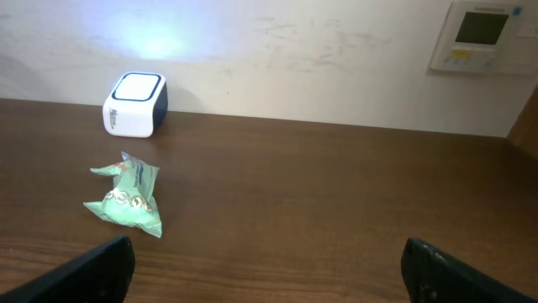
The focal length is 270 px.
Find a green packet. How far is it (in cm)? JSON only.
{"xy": [126, 209], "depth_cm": 29.7}
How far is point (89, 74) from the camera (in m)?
0.594
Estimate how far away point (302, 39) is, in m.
0.544
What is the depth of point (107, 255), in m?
0.081
